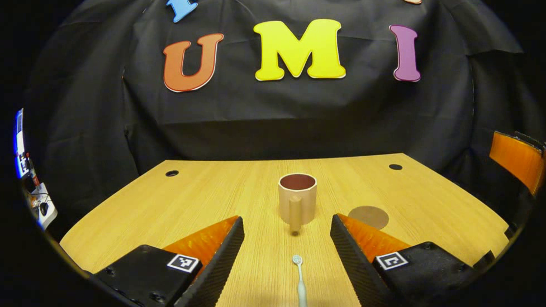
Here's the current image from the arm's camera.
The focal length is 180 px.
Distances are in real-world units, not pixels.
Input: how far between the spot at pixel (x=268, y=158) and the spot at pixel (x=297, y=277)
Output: 53cm
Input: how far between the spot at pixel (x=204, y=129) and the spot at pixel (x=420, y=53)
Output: 101cm
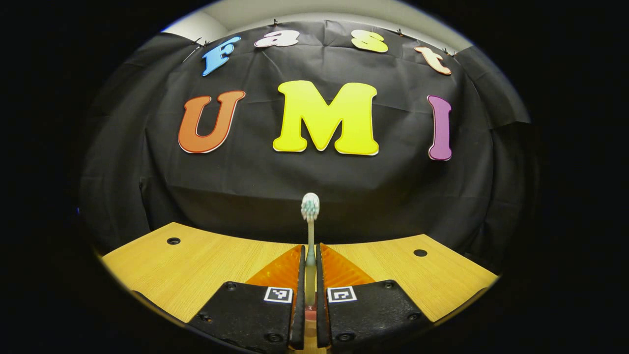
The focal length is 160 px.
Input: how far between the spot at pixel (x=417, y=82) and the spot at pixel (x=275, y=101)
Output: 65cm
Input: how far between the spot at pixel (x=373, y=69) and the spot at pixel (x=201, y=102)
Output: 73cm
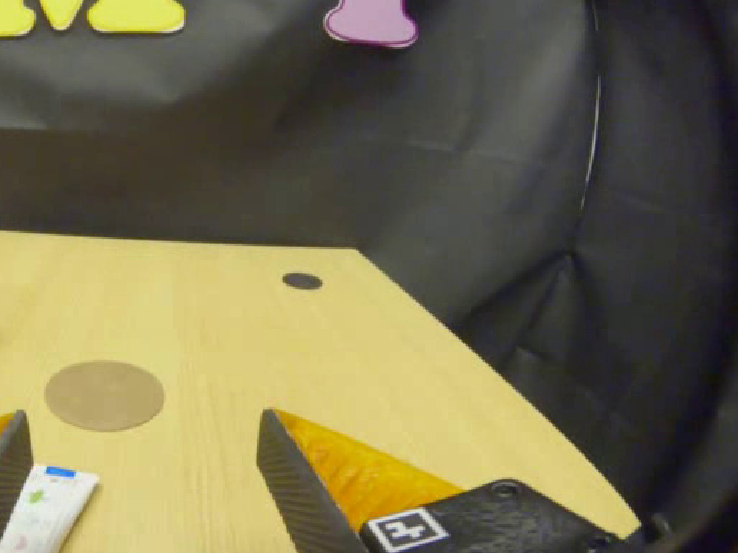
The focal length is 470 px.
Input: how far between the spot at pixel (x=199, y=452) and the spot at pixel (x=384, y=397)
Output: 17cm
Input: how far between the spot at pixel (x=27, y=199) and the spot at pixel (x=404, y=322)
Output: 58cm
